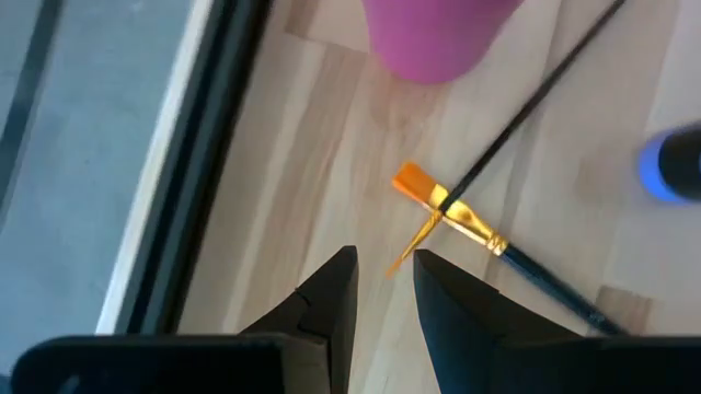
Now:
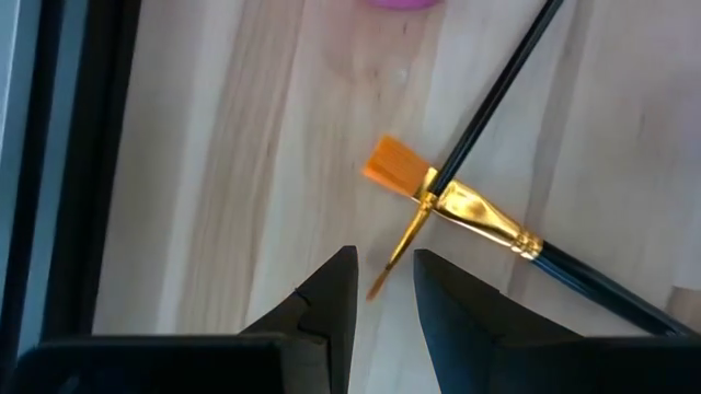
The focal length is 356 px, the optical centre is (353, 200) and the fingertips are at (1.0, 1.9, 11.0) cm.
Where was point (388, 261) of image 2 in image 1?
[403, 253]
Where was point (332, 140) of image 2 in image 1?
[370, 164]
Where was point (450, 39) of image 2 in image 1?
[456, 105]
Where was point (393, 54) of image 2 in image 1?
[416, 112]
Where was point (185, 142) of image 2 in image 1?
[271, 158]
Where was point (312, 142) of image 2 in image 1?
[357, 163]
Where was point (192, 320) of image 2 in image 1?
[255, 302]
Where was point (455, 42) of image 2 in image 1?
[458, 106]
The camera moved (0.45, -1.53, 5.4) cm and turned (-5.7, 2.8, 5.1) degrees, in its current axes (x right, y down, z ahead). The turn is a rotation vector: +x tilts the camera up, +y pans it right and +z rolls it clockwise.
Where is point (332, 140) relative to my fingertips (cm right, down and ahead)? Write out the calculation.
In image 1: (370, 164)
Lens distortion: small
Without the rotation = (370, 164) rotated by (5.7, -2.8, -5.1) degrees = (348, 127)
Shift in x = 348 - 332 = 16 px
Pixels from centre = 348 - 353 = -5 px
Depth = (focal length * move right - pixels from centre * move ahead) / shift = (356 * 0.45 - (-5) * 5.4) / 16 = (160.2 - (-27)) / 16 = 187.2 / 16 = 11.7 cm
Right of the camera = (x - centre x) * depth / focal length = (332 - 353) * 11.7 / 356 = -0.7 cm
Down from the camera = (y - centre y) * depth / focal length = (140 - 200) * 11.7 / 356 = -2.0 cm
Offset = (right, down, depth) - fingertips = (-0.7, -2.0, 11.7) - (1.0, 1.9, 11.0) = (-1.7, -3.9, 0.7) cm
Between the fingers? no
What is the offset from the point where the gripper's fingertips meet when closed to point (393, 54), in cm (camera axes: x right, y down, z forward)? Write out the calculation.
In image 1: (416, 112)
Lens distortion: small
Without the rotation = (416, 112) rotated by (5.7, -2.8, -5.1) degrees = (390, 69)
Shift in y = 69 - 54 = 15 px
Pixels from centre = 69 - 200 = -131 px
Depth = (focal length * move down - pixels from centre * move ahead) / shift = (356 * (-1.53) - (-131) * 5.4) / 15 = (-544.68 - (-707.4)) / 15 = 162.72 / 15 = 10.8 cm
Right of the camera = (x - centre x) * depth / focal length = (393 - 353) * 10.8 / 356 = 1.2 cm
Down from the camera = (y - centre y) * depth / focal length = (54 - 200) * 10.8 / 356 = -4.4 cm
Offset = (right, down, depth) - fingertips = (1.2, -4.4, 10.8) - (1.0, 1.9, 11.0) = (0.2, -6.3, -0.2) cm
Between the fingers? no
